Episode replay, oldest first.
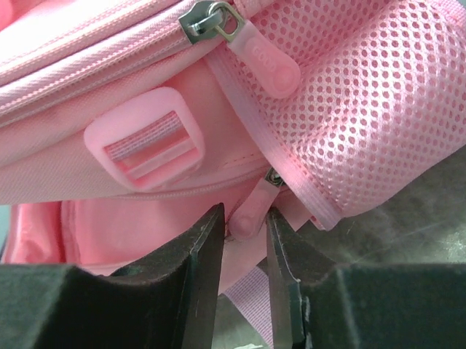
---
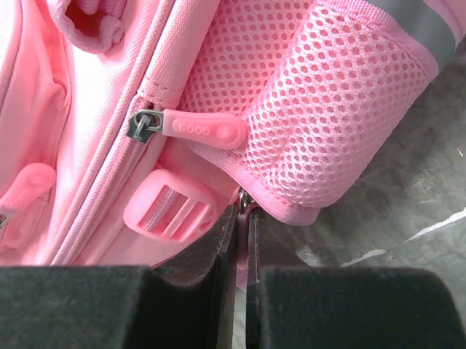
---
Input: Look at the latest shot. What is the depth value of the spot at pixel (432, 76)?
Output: 3.8 in
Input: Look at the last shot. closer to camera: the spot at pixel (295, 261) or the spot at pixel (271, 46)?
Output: The spot at pixel (295, 261)
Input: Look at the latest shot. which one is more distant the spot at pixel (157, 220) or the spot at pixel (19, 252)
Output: The spot at pixel (19, 252)
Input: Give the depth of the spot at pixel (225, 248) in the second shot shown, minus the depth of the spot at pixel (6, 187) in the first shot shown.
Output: -1.1 in
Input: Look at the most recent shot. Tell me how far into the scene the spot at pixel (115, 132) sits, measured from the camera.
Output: 4.9 in
